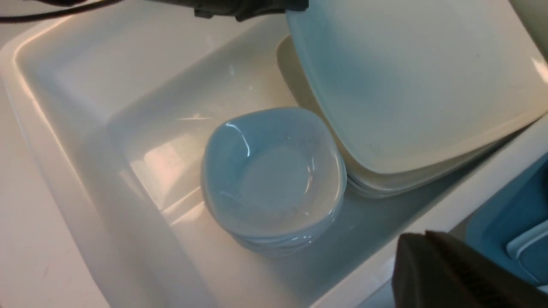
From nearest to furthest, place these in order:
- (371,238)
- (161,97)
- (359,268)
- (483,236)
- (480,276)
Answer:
(480,276), (359,268), (483,236), (371,238), (161,97)

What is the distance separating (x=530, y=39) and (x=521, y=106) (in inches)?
3.16

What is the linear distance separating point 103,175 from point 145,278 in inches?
5.55

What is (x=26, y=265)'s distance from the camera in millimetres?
451

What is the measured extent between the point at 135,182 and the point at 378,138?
28.8cm

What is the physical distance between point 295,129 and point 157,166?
0.659 feet

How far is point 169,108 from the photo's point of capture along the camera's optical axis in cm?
50.5

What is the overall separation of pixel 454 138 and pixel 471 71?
82mm

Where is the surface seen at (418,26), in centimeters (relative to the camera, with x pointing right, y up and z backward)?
(15.5, 15.2, -44.1)

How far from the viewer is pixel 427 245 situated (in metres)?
0.100

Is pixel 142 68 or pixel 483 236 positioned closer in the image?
pixel 483 236

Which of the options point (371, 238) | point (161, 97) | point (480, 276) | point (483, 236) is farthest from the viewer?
point (161, 97)

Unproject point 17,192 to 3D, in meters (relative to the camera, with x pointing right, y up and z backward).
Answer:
(-0.331, -0.040, -0.487)

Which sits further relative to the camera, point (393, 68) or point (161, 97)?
point (161, 97)

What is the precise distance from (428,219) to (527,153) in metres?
0.088

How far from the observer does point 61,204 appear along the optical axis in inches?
12.78

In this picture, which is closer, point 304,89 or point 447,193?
point 447,193

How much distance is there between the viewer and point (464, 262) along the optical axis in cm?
9.2

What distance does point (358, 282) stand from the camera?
0.267m

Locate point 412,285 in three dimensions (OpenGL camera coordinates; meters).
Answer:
(0.029, -0.027, -0.086)

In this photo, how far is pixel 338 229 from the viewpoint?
16.56 inches

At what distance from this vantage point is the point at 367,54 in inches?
17.52

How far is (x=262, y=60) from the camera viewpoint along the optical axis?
0.513 meters
